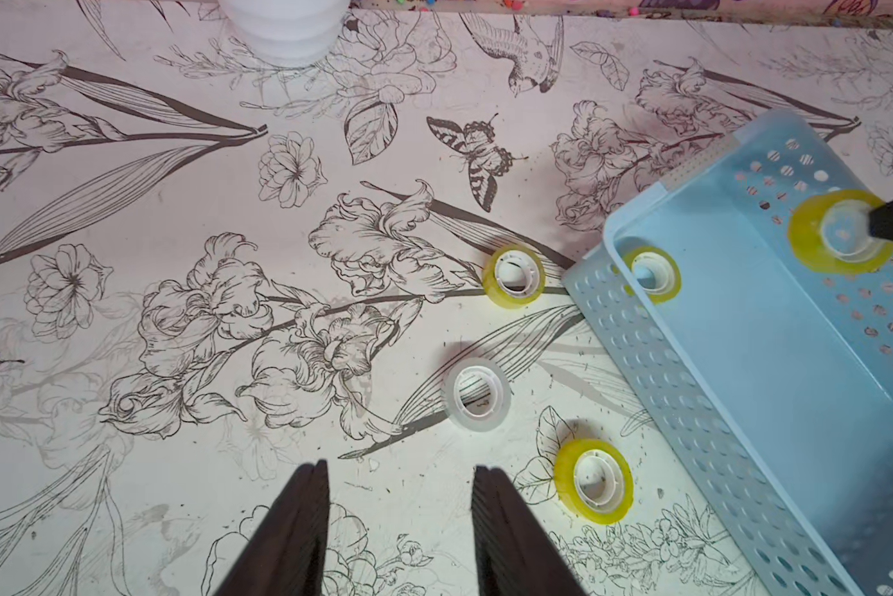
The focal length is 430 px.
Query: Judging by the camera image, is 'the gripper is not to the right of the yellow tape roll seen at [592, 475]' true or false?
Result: True.
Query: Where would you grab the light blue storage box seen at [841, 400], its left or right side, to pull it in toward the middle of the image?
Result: Left.
